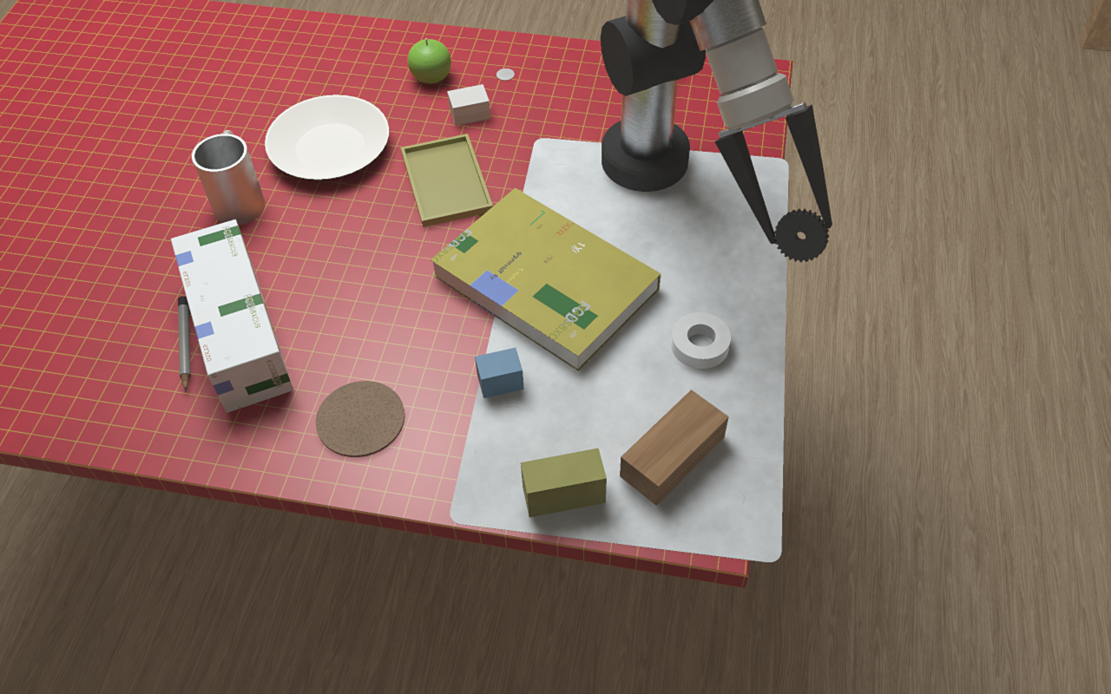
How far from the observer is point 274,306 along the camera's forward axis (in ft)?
4.058

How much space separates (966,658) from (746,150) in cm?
110.4

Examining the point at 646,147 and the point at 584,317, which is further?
the point at 646,147

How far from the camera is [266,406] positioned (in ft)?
3.781

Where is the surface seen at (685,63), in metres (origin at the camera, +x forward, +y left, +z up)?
(1.203, -0.149, 0.326)

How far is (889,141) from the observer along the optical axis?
8.110ft

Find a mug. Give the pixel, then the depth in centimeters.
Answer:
(229, 183), 126.2 centimeters

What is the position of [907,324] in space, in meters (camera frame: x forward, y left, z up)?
(2.146, -0.722, 0.045)

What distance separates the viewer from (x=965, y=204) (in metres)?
2.346

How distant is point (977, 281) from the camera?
7.256 feet

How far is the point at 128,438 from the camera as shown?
1131 mm

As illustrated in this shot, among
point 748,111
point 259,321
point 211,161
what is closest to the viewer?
point 748,111

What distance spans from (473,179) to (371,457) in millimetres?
424

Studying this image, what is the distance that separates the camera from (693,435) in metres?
1.072

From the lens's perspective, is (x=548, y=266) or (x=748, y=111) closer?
(x=748, y=111)

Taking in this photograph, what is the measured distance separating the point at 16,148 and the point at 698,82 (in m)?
0.934

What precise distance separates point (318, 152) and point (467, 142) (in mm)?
199

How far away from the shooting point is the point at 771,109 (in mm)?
981
